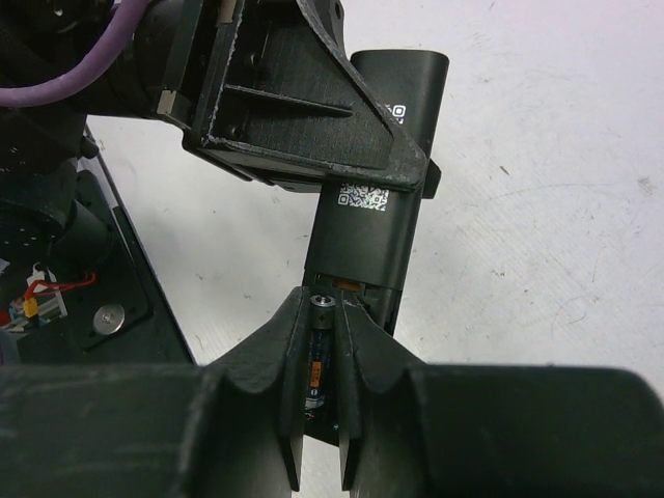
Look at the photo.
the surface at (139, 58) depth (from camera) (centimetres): 18.3
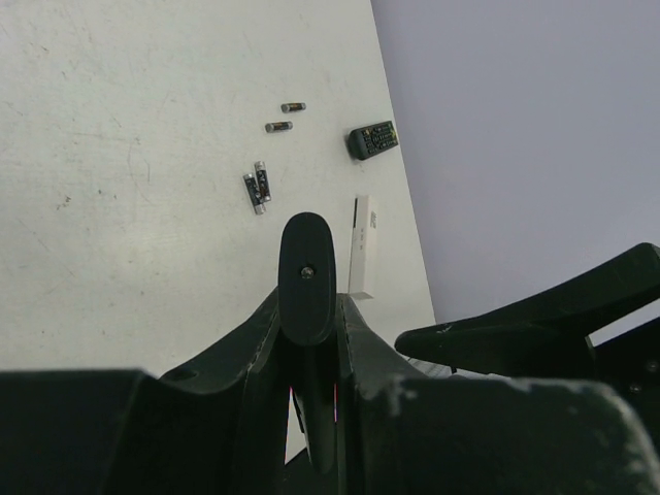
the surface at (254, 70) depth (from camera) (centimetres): 45.7
